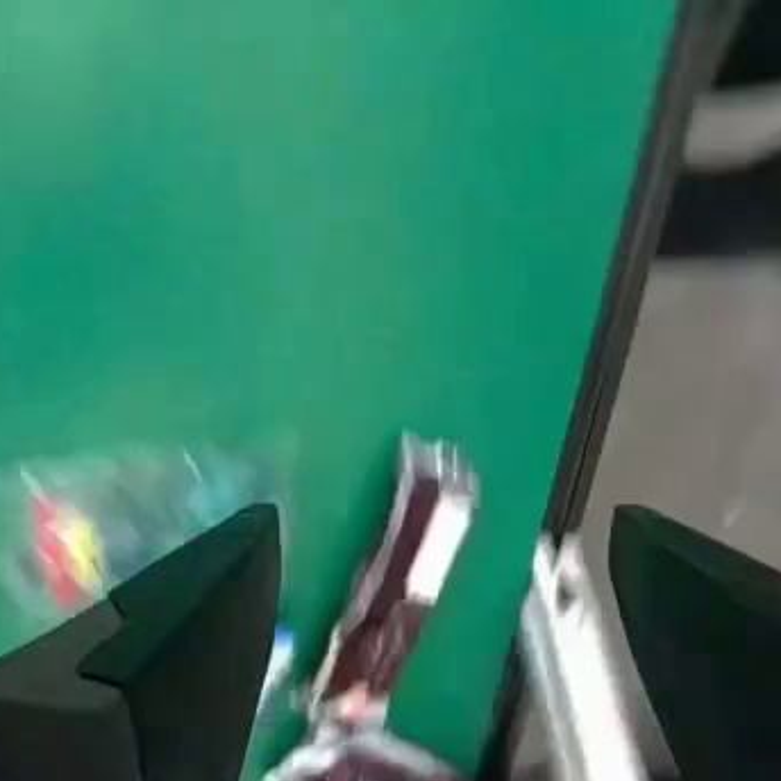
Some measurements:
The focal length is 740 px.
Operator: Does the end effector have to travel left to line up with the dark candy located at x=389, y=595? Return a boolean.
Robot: True
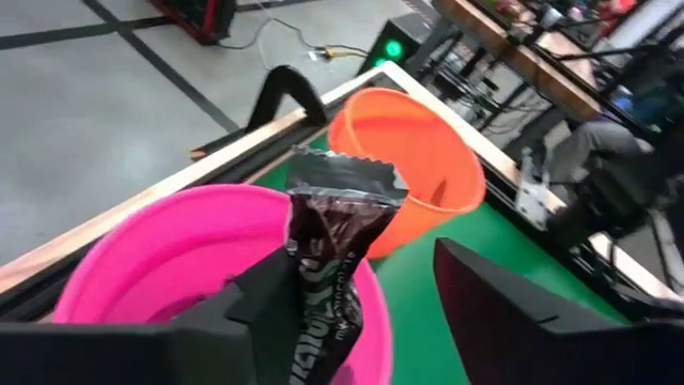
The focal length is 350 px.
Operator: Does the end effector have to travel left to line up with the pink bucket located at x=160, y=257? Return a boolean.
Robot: True
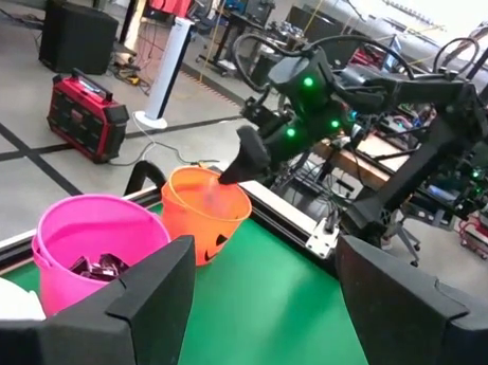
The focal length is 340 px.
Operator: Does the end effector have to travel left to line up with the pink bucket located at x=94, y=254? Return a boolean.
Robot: True
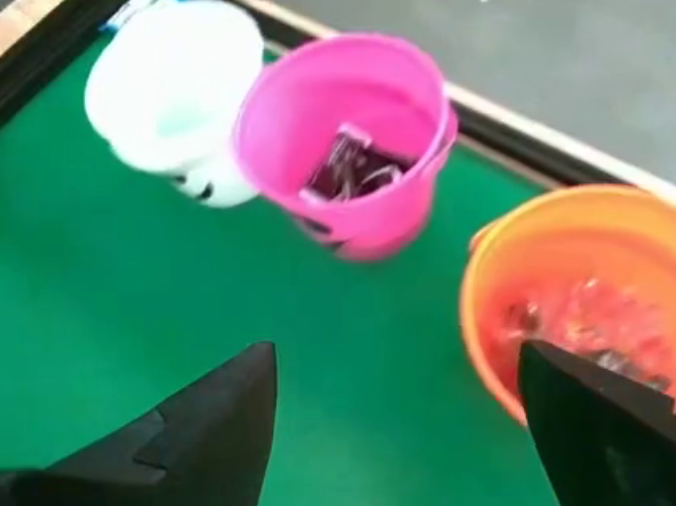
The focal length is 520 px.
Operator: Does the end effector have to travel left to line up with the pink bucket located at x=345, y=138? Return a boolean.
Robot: True
